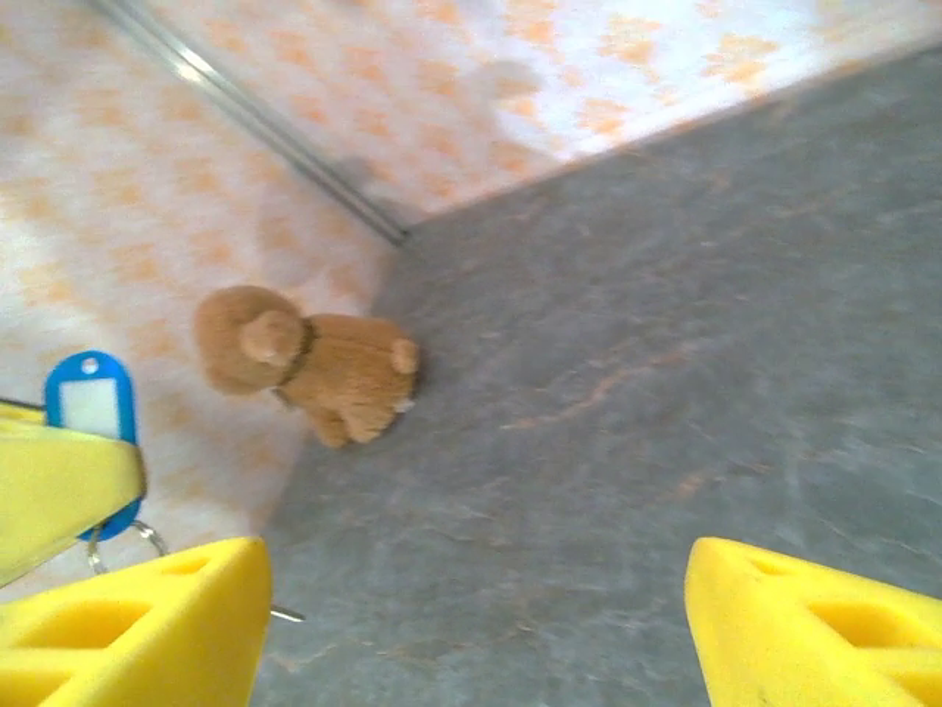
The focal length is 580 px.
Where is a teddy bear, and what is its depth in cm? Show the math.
Location: (345, 368)
Opposite edges: (197, 341), (411, 398)
Apparent span = √((411 − 197)² + (398 − 341)²) = 221 px
True span ≈ 22.5 cm
Depth = focal length × true span / apparent span = 580 × 22.5 / 221 = 59.0 cm
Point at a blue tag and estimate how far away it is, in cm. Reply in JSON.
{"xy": [90, 391], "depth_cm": 14.6}
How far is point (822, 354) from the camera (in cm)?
34.7
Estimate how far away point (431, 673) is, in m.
0.428
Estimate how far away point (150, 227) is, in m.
0.719
